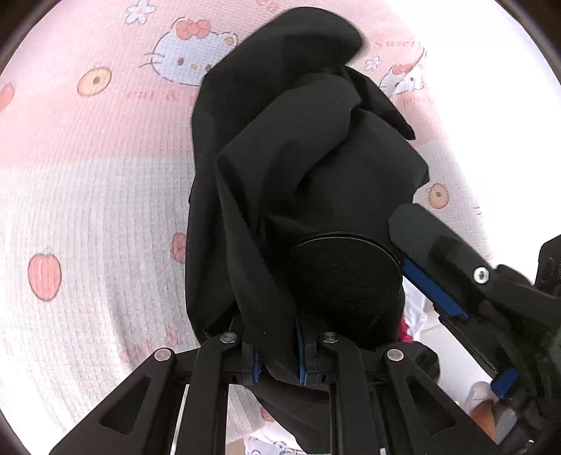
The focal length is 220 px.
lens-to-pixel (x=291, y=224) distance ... 8.6cm
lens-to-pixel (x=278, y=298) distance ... 8.9cm
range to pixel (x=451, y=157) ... 33.9cm
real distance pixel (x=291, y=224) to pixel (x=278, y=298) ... 3.1cm
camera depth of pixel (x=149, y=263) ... 19.6cm
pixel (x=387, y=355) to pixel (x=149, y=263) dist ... 22.0cm
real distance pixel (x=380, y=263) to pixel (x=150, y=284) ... 20.8cm
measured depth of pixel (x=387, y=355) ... 6.5cm
